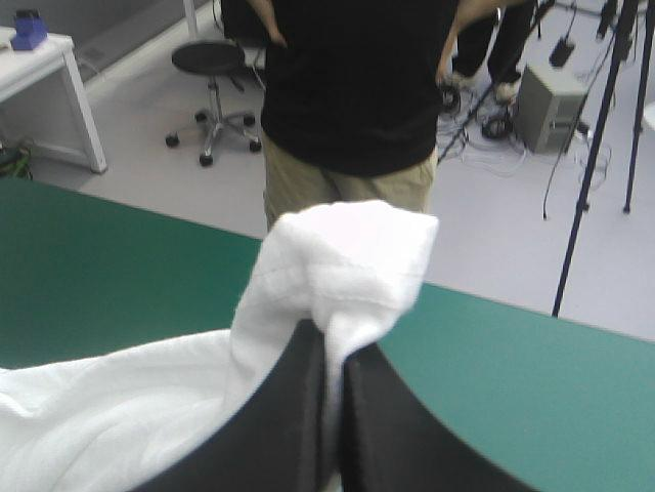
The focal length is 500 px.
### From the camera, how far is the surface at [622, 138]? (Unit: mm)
~2538 millimetres.

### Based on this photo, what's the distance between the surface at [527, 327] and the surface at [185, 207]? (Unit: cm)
~173.4 centimetres.

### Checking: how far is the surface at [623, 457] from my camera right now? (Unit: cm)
~59.0 centimetres.

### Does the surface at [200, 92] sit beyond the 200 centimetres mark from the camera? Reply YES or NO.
YES.

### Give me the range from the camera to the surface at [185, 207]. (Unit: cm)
~219.8 centimetres.

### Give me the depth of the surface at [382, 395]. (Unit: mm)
~85 millimetres.

